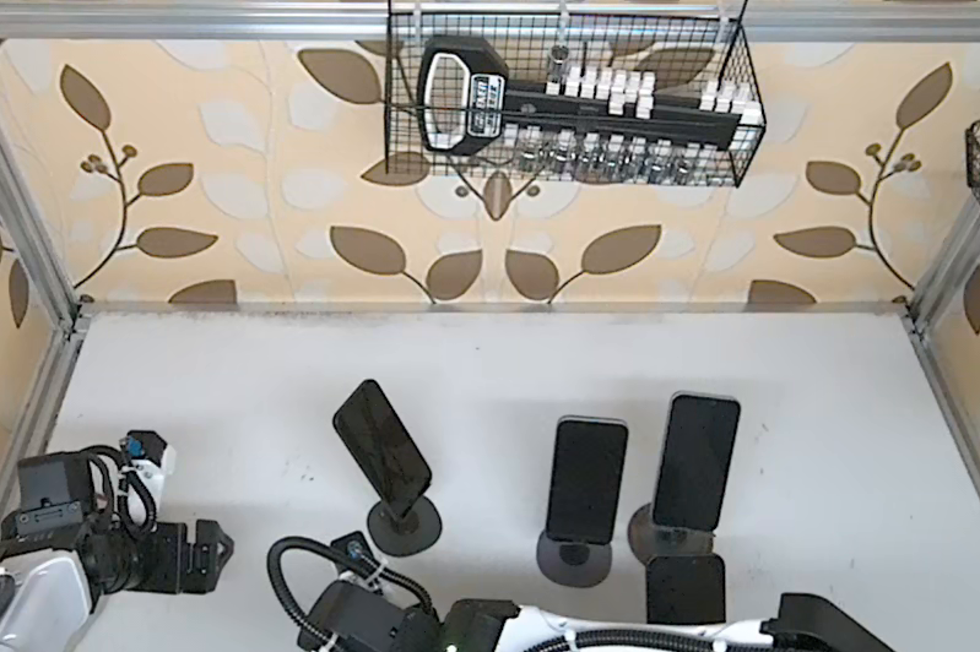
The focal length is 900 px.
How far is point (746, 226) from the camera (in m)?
1.162
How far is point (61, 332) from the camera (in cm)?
126.2
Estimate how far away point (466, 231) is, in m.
1.160
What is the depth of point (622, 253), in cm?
118.8
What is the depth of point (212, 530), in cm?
83.5
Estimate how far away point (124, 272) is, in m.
1.227
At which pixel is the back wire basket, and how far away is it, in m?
(610, 79), 0.825 m
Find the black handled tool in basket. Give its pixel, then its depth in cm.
(469, 102), 85.8 cm
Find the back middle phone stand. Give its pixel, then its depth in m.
(577, 563), 0.988 m
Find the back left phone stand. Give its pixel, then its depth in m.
(407, 534), 1.017 m
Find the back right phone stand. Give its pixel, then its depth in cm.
(650, 539), 99.4 cm
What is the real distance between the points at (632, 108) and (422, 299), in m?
0.489
